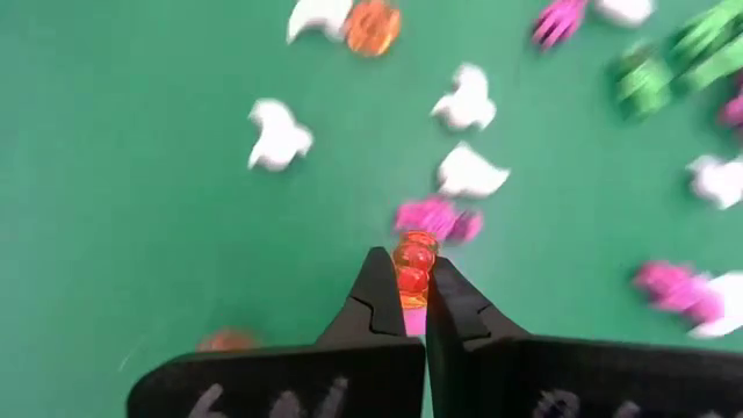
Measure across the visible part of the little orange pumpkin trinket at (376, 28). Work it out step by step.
True size ≈ 2.6 cm
Endpoints: (346, 28), (399, 28)
Apparent size = 399 - 346 = 53 px
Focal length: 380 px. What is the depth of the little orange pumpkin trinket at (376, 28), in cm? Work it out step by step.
Distance = focal length * true size / apparent size = 380 * 2.6 / 53 = 18.6 cm
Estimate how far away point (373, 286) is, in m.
0.083
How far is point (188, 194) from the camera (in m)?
0.160
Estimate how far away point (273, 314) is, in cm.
15.4
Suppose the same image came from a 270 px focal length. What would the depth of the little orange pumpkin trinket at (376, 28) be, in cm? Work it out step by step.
Distance = focal length * true size / apparent size = 270 * 2.6 / 53 = 13.2 cm
